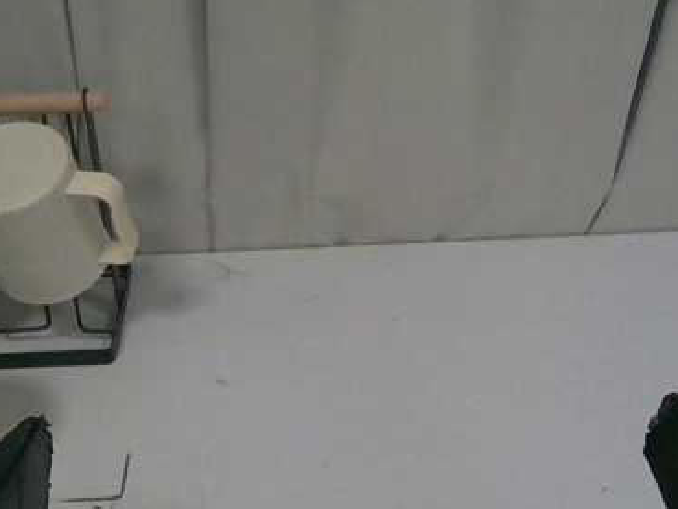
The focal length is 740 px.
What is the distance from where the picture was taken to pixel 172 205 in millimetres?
614

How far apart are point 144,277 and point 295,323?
0.143 metres

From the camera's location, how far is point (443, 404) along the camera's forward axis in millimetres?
496

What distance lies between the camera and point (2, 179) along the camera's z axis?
0.412 metres

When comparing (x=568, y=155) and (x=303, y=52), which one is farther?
(x=568, y=155)

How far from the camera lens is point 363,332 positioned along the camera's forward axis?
56.1 cm

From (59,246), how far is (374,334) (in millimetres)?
242

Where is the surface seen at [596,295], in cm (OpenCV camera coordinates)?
(20.7, 3.4, 62.1)

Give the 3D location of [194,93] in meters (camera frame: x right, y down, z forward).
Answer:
(-0.111, -0.123, 0.553)

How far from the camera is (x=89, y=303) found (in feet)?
1.856

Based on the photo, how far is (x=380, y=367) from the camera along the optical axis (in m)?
0.527

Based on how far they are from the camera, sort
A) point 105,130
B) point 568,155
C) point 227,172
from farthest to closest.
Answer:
point 568,155, point 227,172, point 105,130

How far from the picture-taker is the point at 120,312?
0.549 metres

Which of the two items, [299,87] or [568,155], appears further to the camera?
[568,155]

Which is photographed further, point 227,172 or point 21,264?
point 227,172

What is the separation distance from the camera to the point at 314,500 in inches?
16.45

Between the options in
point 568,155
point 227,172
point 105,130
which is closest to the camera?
point 105,130

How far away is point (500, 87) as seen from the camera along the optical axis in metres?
0.592

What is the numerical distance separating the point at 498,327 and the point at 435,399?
0.103 m

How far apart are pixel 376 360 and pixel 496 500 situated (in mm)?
138

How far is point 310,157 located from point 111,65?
0.573ft

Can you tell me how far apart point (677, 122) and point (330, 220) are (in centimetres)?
29.4

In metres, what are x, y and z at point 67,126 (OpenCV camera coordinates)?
(-0.186, -0.088, 0.487)
